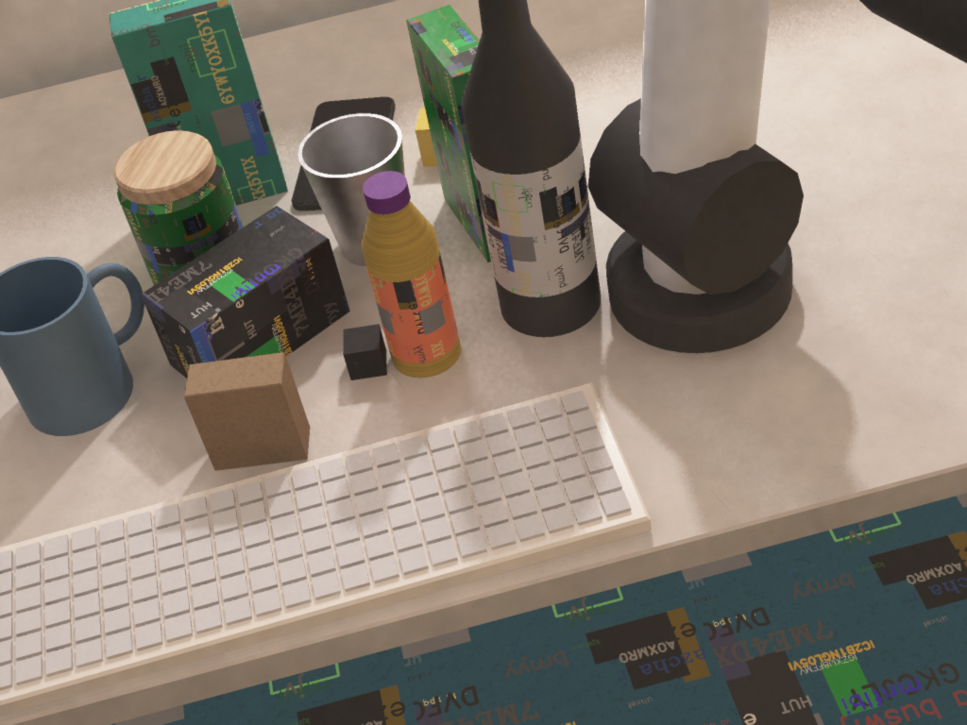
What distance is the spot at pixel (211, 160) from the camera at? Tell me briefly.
109.8 cm from the camera.
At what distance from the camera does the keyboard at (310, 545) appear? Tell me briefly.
Somewhere near 94.5 cm.
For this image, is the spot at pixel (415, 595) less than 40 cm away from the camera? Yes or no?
no
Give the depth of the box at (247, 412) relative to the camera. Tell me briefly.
Maybe 98.8 cm.
